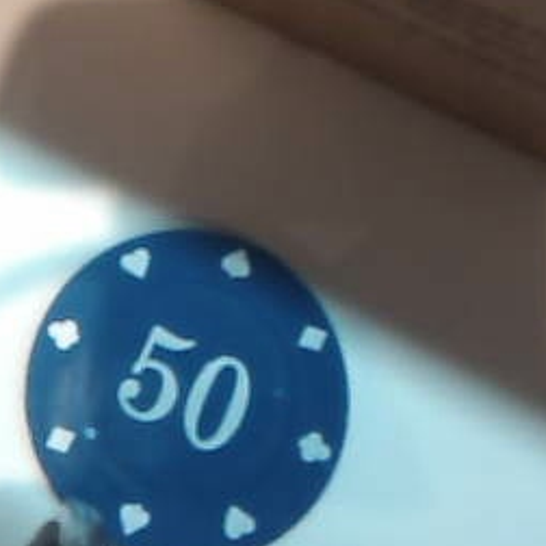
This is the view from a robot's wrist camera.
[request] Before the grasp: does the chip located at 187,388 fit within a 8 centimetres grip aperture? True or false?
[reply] true
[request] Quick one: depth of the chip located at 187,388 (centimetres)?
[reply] 11.9 centimetres
